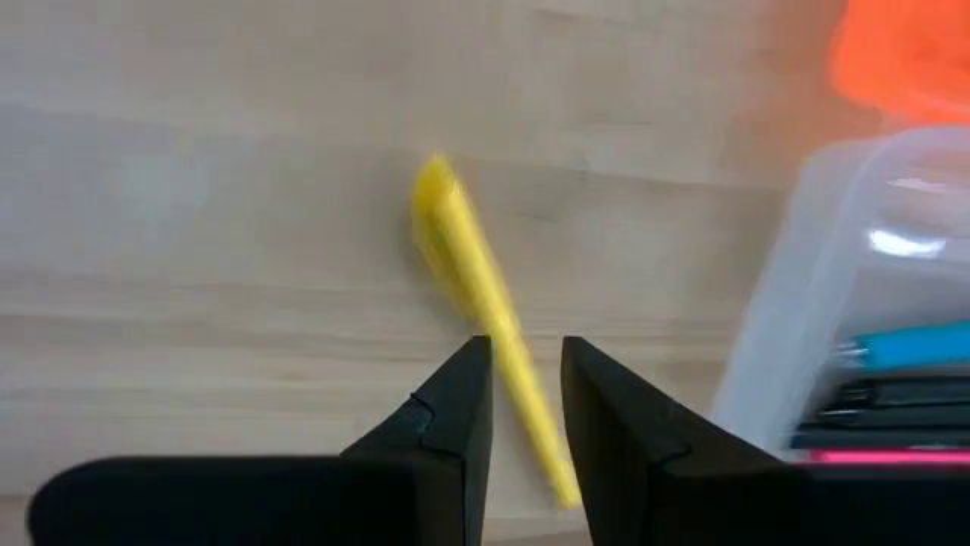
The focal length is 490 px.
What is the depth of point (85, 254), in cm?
13.8
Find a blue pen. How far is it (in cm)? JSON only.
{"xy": [925, 346], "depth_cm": 17.1}
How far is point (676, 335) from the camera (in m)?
0.175
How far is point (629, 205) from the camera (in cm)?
15.8
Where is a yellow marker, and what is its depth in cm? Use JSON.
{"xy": [449, 237], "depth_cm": 14.8}
